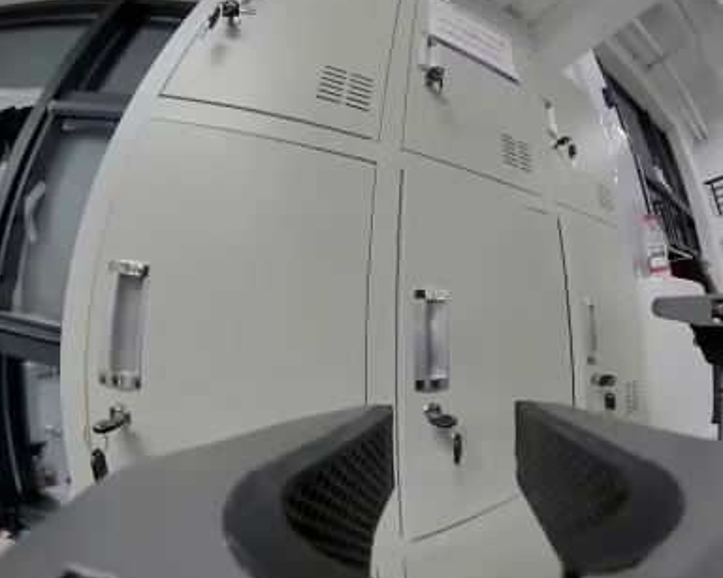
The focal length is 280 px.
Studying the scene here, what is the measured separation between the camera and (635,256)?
551 mm

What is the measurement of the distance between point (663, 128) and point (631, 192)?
5.57m

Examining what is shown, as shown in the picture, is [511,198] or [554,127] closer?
[511,198]

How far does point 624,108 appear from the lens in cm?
245.0

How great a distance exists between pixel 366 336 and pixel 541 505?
0.712 feet

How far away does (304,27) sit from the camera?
319 mm

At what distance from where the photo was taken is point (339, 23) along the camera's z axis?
13.22 inches

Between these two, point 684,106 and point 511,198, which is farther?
point 684,106

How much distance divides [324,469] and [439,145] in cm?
38.3

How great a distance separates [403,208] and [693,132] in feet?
24.48

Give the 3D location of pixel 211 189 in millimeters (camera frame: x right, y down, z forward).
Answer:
(-150, -92, 271)

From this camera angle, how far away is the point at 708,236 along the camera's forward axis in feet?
7.62

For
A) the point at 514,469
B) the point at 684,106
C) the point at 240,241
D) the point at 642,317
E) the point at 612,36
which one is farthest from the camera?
the point at 684,106

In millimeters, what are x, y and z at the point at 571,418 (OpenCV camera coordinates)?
(72, 51, 80)

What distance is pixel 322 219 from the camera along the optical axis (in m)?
0.29

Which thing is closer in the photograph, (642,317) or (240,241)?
(240,241)

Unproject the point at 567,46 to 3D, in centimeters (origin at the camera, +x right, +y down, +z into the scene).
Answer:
(101.0, -133.0, 92.7)

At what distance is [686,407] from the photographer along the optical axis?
0.45m

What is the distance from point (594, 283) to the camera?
398mm

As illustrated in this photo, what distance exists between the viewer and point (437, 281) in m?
0.32

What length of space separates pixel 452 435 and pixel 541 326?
0.20 meters

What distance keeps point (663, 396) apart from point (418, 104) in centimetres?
84.9

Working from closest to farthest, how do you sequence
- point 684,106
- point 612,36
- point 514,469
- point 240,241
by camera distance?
1. point 240,241
2. point 514,469
3. point 612,36
4. point 684,106
